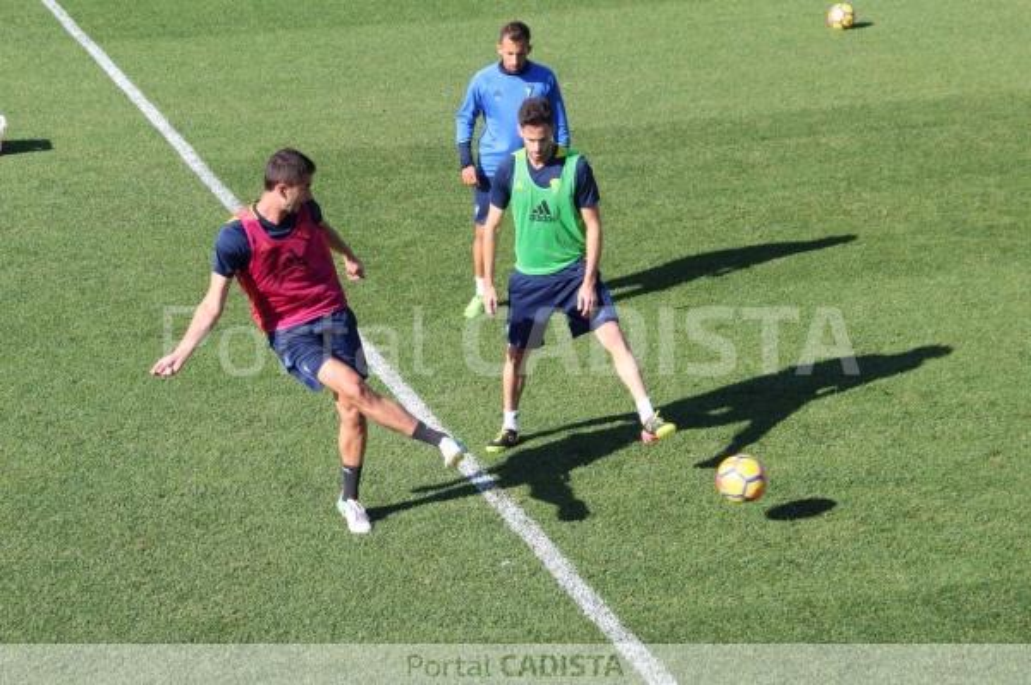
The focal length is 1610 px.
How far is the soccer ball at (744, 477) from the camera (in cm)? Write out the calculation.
Opposite edges: (714, 478), (766, 478)
Actual size ≈ 31.8 cm
Size in the image = 766 - 714 = 52 px
Distance = focal length * actual size / size in the image = 1610 * 31.8 / 52 = 984.6 cm
